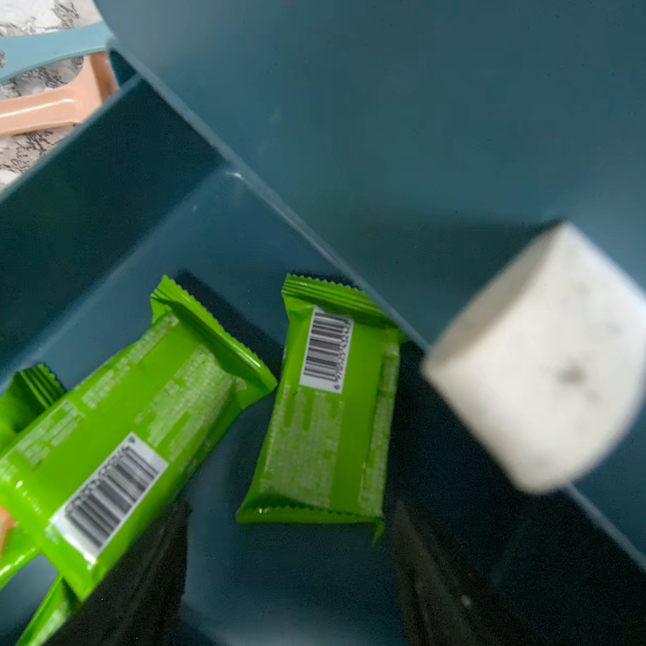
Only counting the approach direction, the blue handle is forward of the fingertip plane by 19.5 cm.
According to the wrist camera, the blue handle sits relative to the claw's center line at 12.6 cm up.
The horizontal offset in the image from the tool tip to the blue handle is 15.3 cm to the left.
